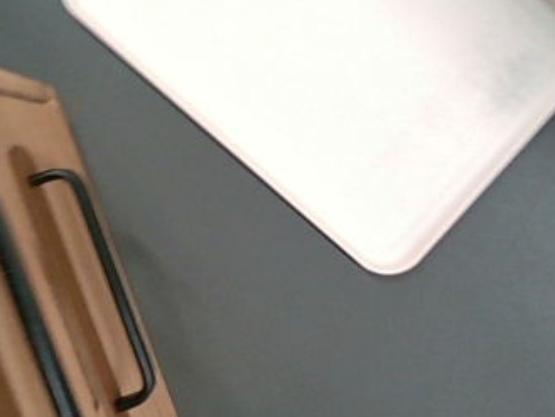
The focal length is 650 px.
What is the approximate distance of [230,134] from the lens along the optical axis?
1.789 ft

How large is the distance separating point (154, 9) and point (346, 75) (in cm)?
16.7

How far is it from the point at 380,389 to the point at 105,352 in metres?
0.246

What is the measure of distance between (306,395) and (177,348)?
119mm

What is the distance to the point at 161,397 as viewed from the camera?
1.780ft

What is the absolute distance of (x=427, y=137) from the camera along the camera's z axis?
0.543m

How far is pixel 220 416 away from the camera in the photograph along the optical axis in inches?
22.39

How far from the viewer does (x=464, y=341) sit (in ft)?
1.831

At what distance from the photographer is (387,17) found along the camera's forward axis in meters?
0.536

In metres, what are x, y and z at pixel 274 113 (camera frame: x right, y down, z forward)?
(-0.003, -0.079, 0.544)

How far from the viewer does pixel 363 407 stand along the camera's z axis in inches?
22.26

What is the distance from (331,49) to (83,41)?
0.674 ft

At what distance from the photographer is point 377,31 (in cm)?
53.7

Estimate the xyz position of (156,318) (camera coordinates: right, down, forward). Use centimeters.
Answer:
(-10.5, 9.5, 56.2)

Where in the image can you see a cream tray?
[328, 21]

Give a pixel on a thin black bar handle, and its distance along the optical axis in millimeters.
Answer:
(31, 319), 285 millimeters
